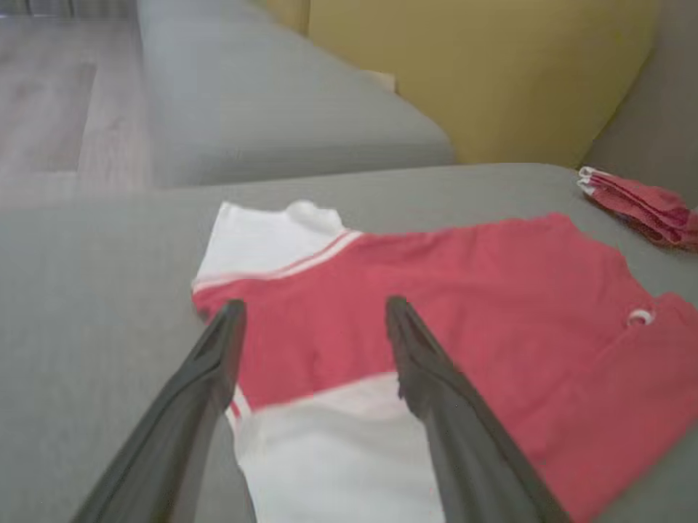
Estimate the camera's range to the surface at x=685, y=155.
approximately 74.5 cm

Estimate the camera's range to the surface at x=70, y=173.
approximately 98.1 cm

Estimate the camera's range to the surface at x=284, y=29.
approximately 129.5 cm

